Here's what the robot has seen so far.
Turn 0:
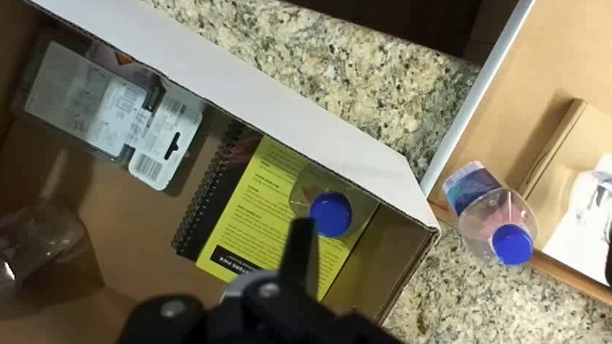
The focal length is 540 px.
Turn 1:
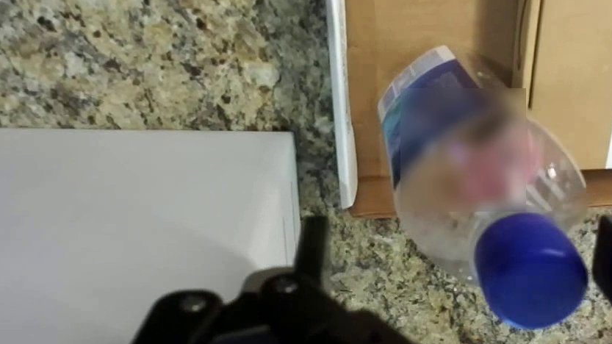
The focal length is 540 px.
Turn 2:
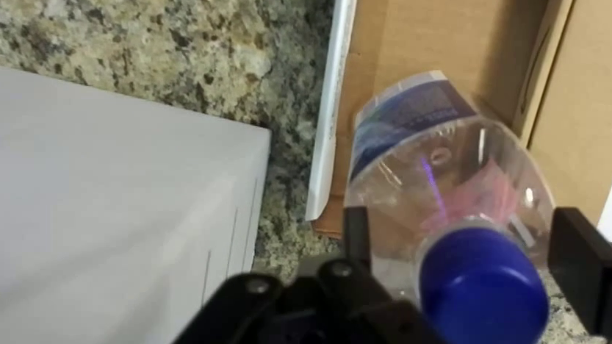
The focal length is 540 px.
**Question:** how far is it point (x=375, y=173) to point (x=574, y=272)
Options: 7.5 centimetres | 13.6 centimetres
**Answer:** 7.5 centimetres

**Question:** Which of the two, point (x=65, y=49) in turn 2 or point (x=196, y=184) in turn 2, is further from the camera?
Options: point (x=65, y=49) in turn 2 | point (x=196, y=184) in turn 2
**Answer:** point (x=65, y=49) in turn 2

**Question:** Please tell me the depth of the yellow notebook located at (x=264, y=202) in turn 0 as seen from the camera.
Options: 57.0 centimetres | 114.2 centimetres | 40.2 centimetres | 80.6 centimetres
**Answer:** 57.0 centimetres

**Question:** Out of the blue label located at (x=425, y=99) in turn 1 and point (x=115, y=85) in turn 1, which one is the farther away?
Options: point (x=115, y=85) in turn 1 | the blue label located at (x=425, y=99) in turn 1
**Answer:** point (x=115, y=85) in turn 1

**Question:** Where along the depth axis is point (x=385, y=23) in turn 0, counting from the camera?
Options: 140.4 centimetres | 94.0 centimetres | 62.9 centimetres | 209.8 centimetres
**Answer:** 140.4 centimetres

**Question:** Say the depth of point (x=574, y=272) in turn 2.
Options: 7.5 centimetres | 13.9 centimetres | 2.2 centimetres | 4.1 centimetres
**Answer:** 13.9 centimetres

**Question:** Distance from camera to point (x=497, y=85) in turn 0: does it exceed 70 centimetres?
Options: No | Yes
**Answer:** No

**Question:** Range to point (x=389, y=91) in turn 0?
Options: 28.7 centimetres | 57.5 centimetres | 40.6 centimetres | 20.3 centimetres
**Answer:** 57.5 centimetres

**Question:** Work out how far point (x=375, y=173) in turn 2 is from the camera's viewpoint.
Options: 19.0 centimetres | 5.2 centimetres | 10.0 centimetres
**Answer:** 19.0 centimetres

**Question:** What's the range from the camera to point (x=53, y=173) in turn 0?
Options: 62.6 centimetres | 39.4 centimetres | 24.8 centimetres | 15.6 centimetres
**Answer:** 62.6 centimetres

